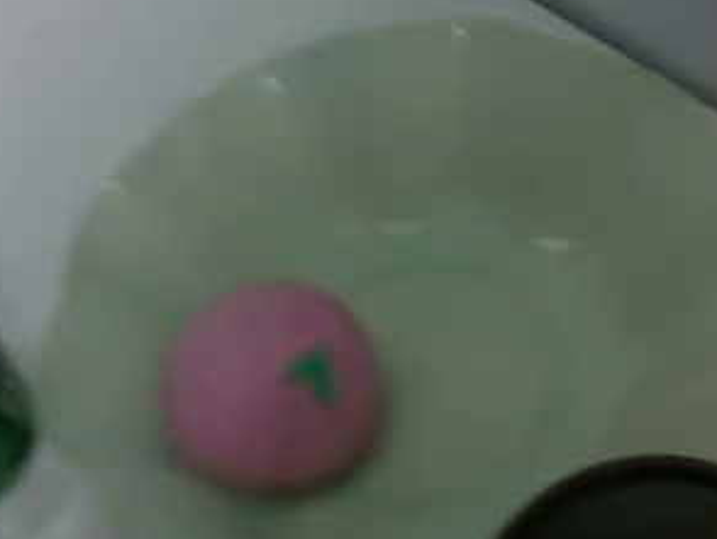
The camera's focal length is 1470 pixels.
[INFO] camera-nearest of the point at column 274, row 340 and the point at column 349, row 179: the point at column 274, row 340
[INFO] the point at column 79, row 301 depth value: 45.8 cm
[INFO] depth reading for the point at column 301, row 3: 59.4 cm
[INFO] d_depth(the point at column 52, row 537, the point at column 684, row 471): 13.7 cm
[INFO] depth at the point at column 593, row 206: 48.3 cm
